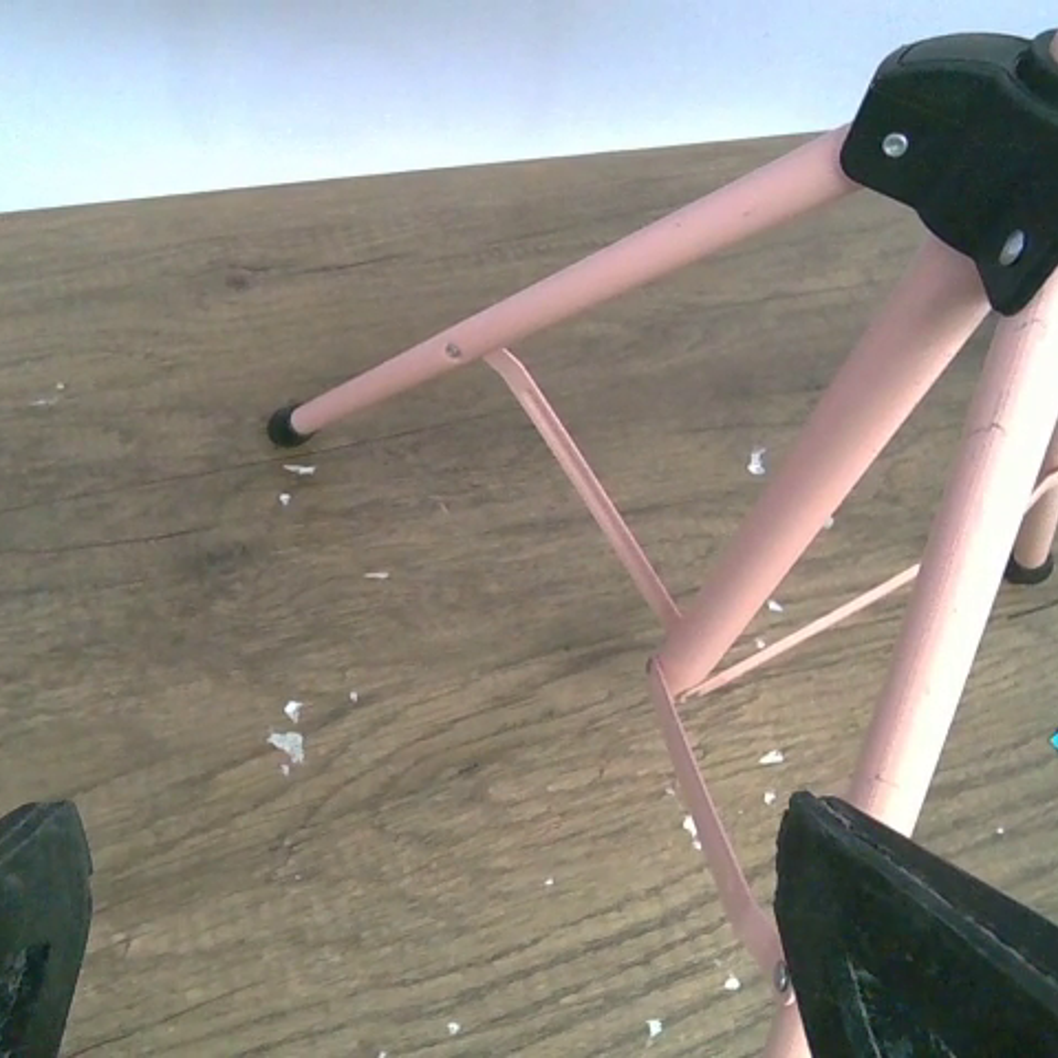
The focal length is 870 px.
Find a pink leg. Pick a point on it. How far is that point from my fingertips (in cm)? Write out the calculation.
Where the fingertips would meet: pixel (433, 851), depth ≈ 9.5 cm
Pink leg: pixel (935, 309), depth ≈ 17.8 cm
Ahead = object depth − fingertip depth = 17.8 − 9.5 = 8.3 cm
Right of the fingertips ≈ 10.5 cm
Down from the fingertips ≈ -8.2 cm
Distance = √(ahead² + right² + down²) = √(8.3² + 10.5² + (-8.2)²) = 15.7 cm
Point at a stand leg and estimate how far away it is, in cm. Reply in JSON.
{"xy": [1019, 402], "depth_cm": 14.7}
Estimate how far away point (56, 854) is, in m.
0.09
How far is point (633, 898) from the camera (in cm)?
31.7
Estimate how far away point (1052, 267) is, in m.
0.14
